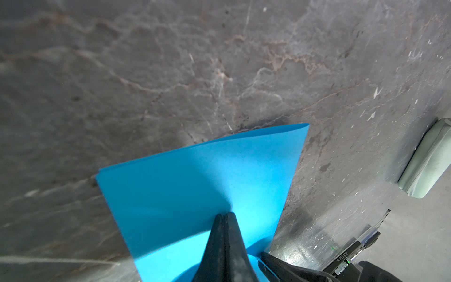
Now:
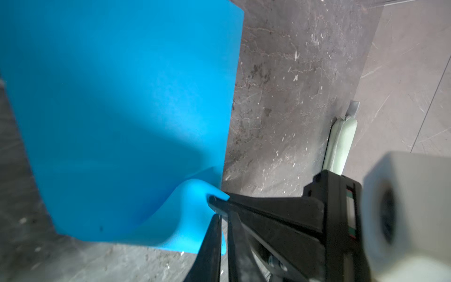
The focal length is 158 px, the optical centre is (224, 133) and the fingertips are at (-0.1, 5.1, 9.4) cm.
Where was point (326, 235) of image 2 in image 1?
out of view
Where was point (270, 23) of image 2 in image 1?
[338, 84]
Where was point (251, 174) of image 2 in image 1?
[299, 224]
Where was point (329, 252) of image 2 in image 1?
out of view
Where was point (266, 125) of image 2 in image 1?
[322, 179]
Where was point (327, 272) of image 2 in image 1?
out of view
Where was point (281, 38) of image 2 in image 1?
[353, 90]
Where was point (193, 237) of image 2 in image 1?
out of view
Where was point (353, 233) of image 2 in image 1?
out of view
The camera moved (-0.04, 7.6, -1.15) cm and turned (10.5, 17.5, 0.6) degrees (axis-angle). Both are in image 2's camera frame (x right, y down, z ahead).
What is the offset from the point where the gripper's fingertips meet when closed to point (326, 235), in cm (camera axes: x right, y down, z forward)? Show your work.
In image 1: out of view, so can't triangulate
Estimated depth ≈ 9.4 cm
Right of the camera ≈ 6.1 cm
Down from the camera ≈ 5.7 cm
Offset = (right, down, depth) − fingertips = (6.1, 5.7, 9.4) − (-0.1, 5.1, 9.4) = (6.2, 0.6, 0.0) cm
Between the fingers? no
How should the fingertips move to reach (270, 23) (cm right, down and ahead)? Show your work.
In image 1: (338, 84)
Lens distortion: small
Without the rotation = (338, 84) rotated by (-10.5, -17.5, -0.6) degrees = (273, 118)
Parallax in y = 118 − 23 = 95 px
Pixels from centre = 118 − 133 = -15 px
Depth = (focal length × move down − pixels from centre × move ahead) ÷ parallax = (158 × 7.6 − (-15) × (-1.15)) ÷ 95 = (1200.8 − 17.25) ÷ 95 = 1183.55 ÷ 95 = 12.5 cm
Right of the camera ≈ 3.6 cm
Down from the camera ≈ -8.2 cm
Offset = (right, down, depth) − fingertips = (3.6, -8.2, 12.5) − (-0.1, 5.1, 9.4) = (3.7, -13.3, 3.1) cm
Between the fingers? no
